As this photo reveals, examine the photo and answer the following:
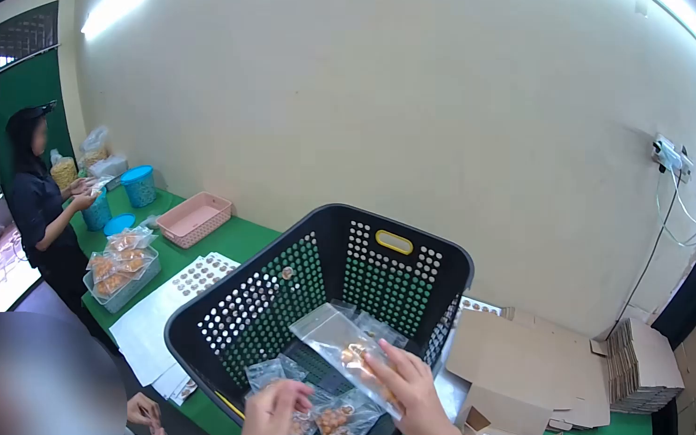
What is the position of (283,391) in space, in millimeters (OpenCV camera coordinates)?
(-70, 189, 266)

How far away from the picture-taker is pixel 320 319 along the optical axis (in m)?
0.35

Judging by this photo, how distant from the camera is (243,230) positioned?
1262 mm

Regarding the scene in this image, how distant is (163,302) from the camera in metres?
0.85

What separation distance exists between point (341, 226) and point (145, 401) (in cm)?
65.9

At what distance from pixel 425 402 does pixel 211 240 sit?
1.18m

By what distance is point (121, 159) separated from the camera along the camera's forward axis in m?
1.62

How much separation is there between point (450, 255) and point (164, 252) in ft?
3.73

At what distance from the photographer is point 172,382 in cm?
59.2

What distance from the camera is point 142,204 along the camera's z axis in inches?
54.96

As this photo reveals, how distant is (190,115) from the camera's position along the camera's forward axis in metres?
1.52

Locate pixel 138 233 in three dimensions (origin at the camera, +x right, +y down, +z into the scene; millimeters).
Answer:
(-867, 49, 959)

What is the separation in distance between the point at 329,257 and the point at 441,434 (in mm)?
618

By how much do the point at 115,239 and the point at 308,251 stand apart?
2.868ft

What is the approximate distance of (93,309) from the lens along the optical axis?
740 millimetres

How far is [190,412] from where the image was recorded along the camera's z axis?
1.830 ft

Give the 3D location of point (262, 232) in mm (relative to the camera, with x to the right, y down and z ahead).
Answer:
(-384, 67, 1255)

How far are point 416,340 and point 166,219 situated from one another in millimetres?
1197
